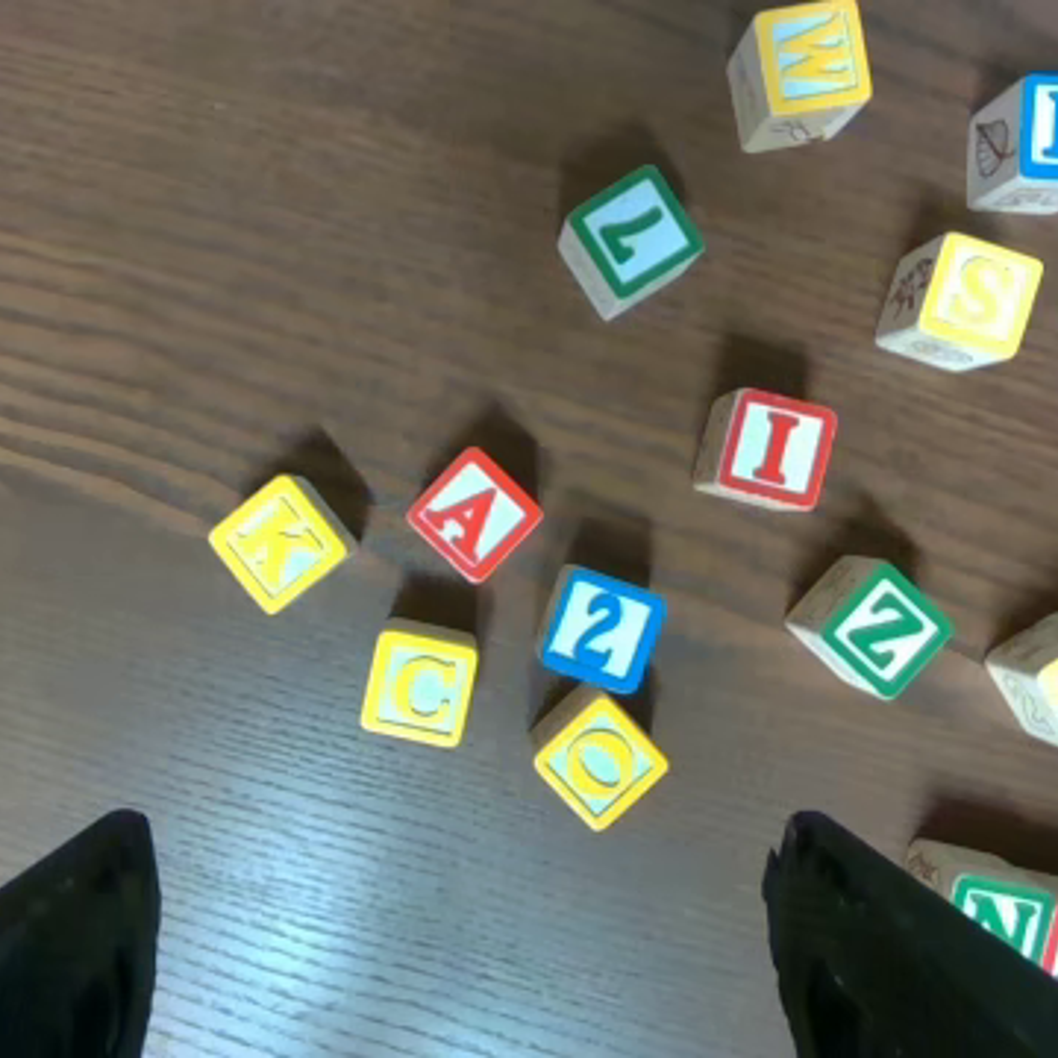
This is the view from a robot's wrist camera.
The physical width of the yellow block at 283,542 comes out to 3.3 centimetres.
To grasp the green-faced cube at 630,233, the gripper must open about 3.6 centimetres.
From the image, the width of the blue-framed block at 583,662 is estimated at 3.1 centimetres.
